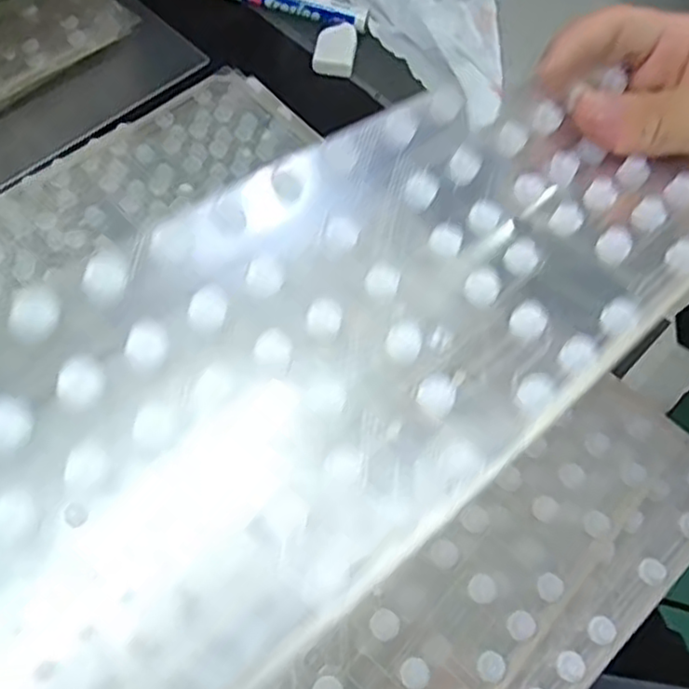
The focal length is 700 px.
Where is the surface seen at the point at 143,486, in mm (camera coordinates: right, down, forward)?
(-50, 35, 174)

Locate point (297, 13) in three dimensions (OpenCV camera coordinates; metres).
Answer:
(-0.032, -0.225, 0.474)

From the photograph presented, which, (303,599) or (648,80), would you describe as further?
(648,80)

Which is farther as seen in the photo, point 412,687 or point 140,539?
point 412,687

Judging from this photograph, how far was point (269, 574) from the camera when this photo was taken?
0.559 ft

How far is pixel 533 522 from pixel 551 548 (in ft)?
0.039

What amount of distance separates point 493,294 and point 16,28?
13.31 inches

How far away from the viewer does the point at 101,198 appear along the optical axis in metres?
0.386

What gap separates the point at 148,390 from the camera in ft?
0.591

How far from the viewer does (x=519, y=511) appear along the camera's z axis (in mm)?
283

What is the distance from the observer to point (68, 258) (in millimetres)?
366

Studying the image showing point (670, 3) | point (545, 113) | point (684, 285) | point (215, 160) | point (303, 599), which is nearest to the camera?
point (303, 599)

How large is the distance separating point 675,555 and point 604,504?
1.39 inches

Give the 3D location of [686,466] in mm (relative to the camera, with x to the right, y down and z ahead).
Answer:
(147, 52, 300)

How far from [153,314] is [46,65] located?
31.0cm

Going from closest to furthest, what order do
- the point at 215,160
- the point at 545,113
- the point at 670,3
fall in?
the point at 545,113
the point at 215,160
the point at 670,3

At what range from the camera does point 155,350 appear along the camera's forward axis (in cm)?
18.2

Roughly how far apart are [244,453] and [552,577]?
0.153 metres

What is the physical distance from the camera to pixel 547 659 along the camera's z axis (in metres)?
0.266

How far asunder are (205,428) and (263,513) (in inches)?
1.05

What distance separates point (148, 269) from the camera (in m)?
0.182

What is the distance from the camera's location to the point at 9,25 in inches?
15.59

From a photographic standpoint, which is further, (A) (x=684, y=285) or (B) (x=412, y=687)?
(B) (x=412, y=687)
